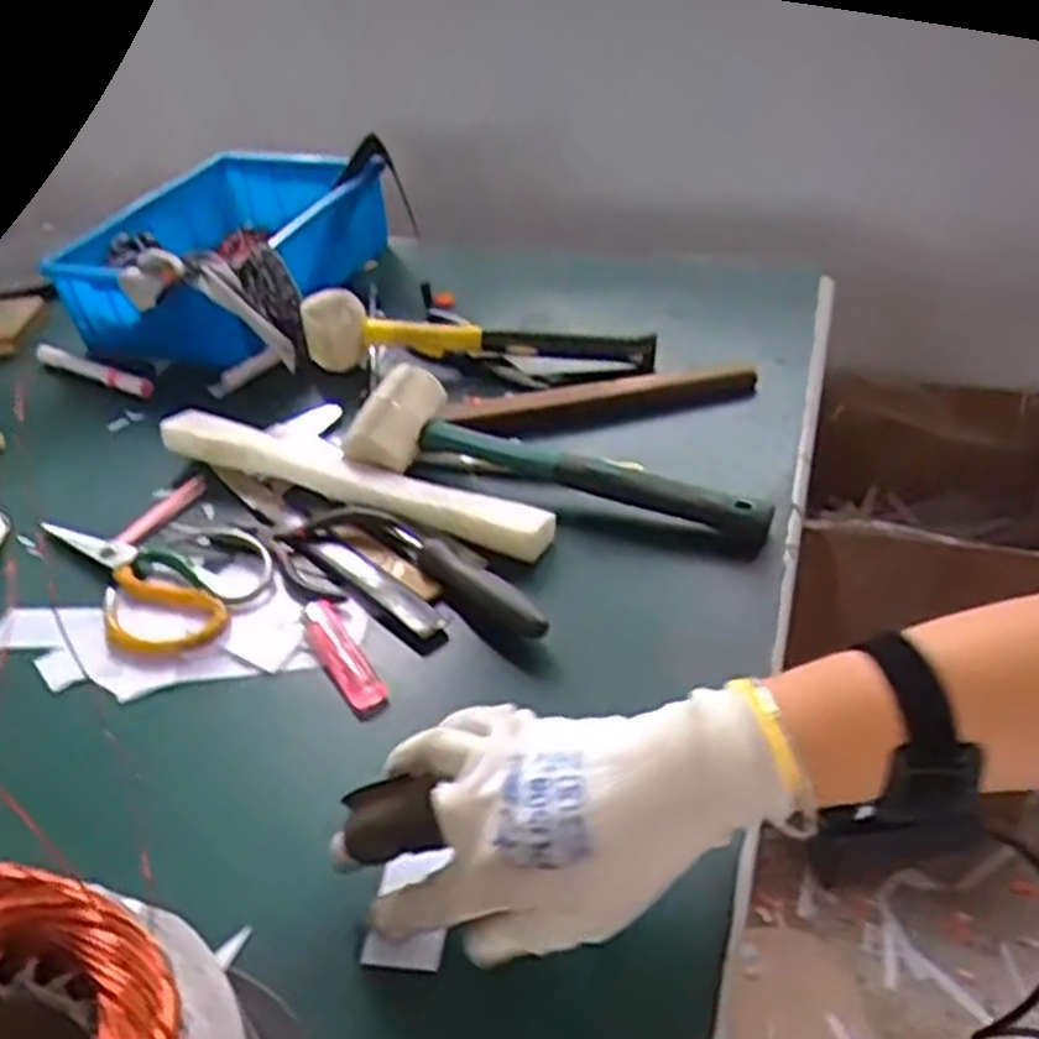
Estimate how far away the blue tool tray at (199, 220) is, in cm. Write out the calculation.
Edges: (87, 347), (385, 163)
Physical span: about 33.5 cm
Span in pixels = sqrt((385 - 87)^2 + (347 - 163)^2) = 350 px
Focal length: about 920 px
Depth = focal length * physical span / span in pixels = 920 * 33.5 / 350 = 88.1 cm
